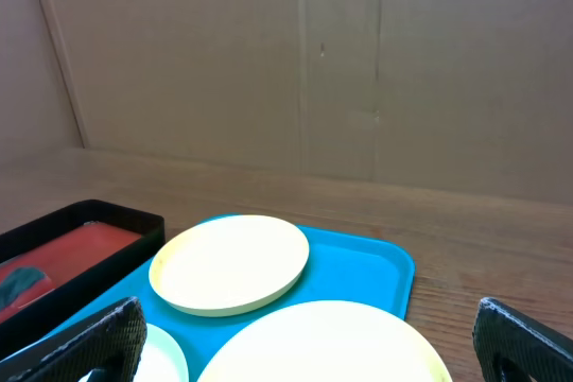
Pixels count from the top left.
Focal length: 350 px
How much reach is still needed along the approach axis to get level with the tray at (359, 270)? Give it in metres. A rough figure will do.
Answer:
0.25 metres
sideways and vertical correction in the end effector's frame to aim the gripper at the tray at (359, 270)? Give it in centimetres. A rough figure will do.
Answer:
6 centimetres right, then 18 centimetres down
